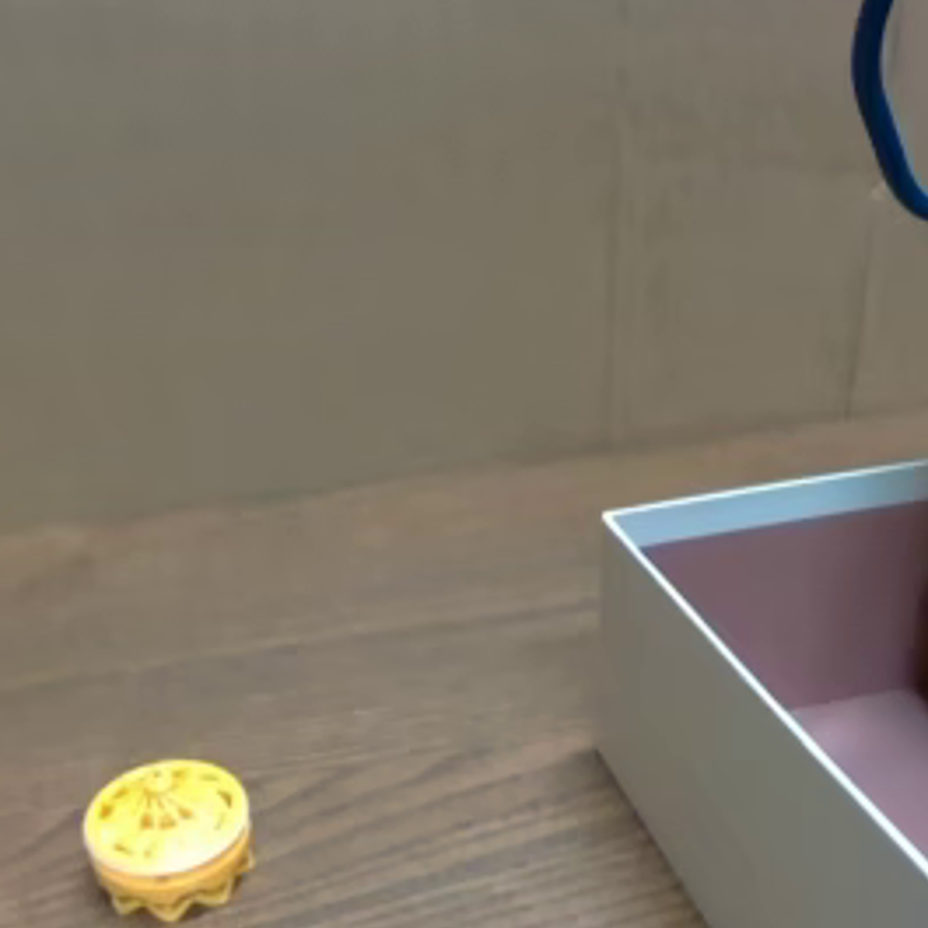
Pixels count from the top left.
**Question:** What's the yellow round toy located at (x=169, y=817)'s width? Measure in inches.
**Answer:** The span of the yellow round toy located at (x=169, y=817) from edge to edge is 1.9 inches.

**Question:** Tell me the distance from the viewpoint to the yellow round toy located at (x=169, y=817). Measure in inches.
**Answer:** Along the camera's viewing axis, the yellow round toy located at (x=169, y=817) is 13.7 inches out.

